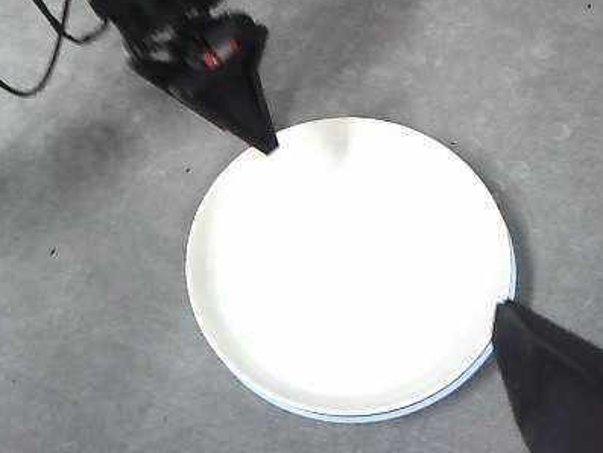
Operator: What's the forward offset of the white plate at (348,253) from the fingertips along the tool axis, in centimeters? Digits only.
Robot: 30.1
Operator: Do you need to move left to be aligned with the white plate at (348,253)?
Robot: No
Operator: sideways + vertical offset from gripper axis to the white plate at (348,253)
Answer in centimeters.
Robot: right 7.2; down 15.3
